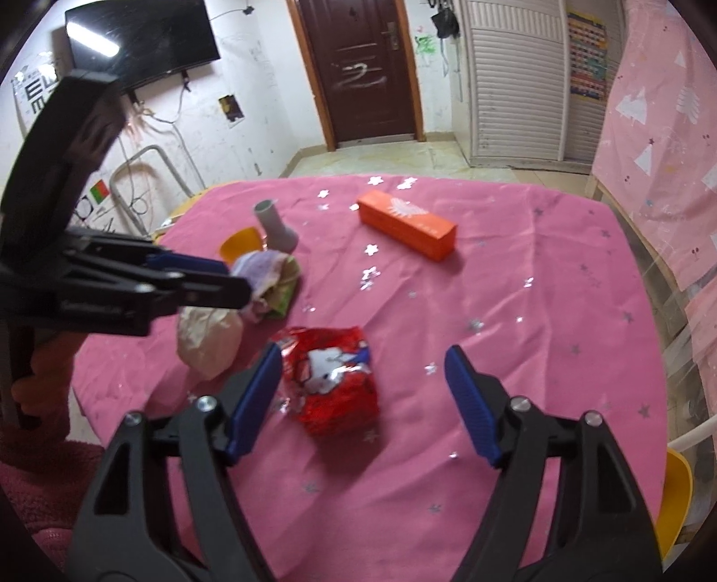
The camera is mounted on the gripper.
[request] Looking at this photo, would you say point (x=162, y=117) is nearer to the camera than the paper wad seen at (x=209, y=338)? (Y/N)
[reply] N
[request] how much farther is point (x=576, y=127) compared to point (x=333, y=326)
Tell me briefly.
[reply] The distance from the camera to point (x=576, y=127) exceeds that to point (x=333, y=326) by 1.15 m.
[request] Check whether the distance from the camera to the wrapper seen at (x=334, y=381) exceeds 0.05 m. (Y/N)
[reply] Y
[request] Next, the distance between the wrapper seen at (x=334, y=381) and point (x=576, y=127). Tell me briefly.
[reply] Going straight from the wrapper seen at (x=334, y=381) to point (x=576, y=127) covers 2.34 m.
